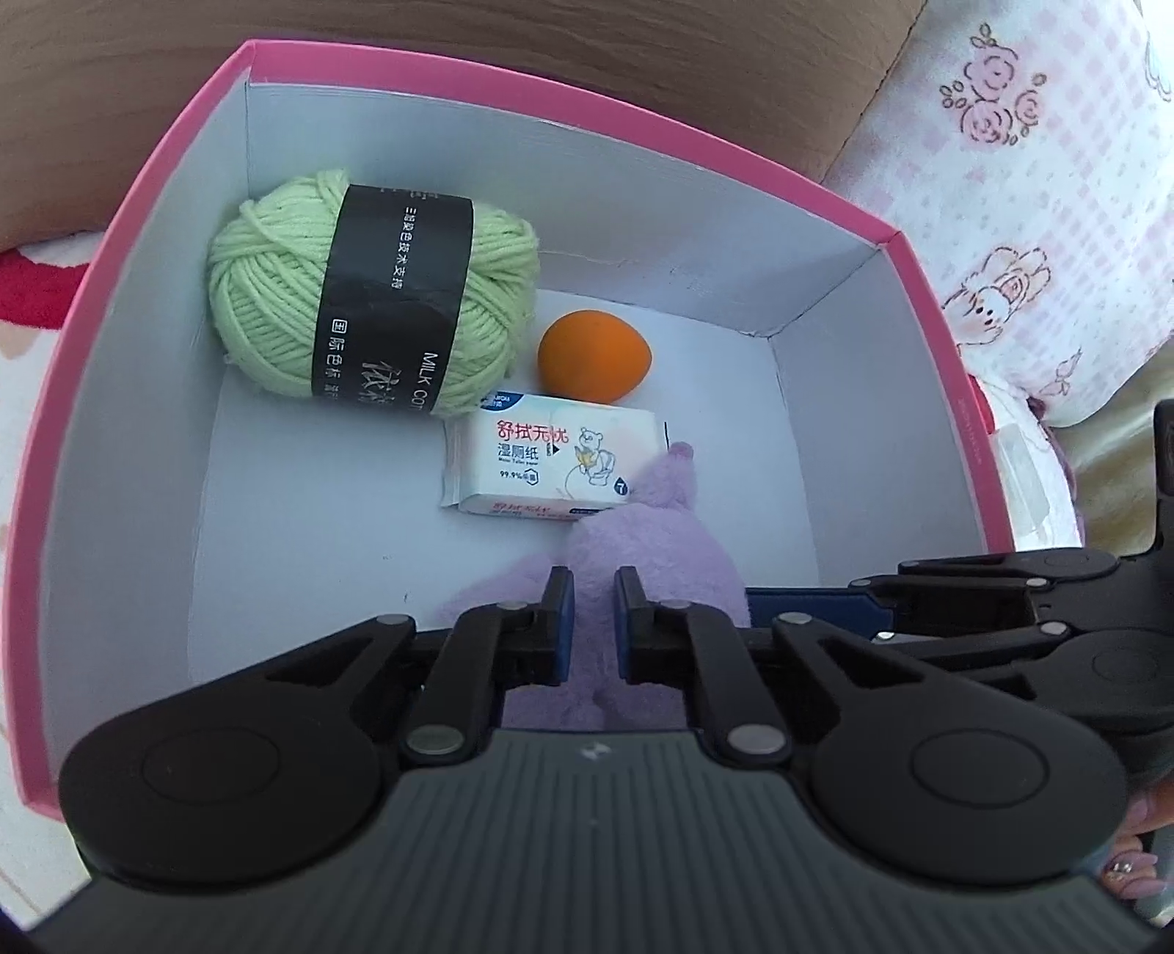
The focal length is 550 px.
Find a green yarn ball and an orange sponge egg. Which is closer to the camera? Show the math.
Green yarn ball: pixel (366, 315), depth ≈ 14.7 cm
Orange sponge egg: pixel (594, 357), depth ≈ 21.1 cm
Depths: 14.7 < 21.1
Closer to the camera: green yarn ball
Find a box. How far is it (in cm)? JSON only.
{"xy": [513, 80], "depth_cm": 14.6}
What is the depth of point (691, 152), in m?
0.180
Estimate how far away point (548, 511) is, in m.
0.197
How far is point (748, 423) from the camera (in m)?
0.272
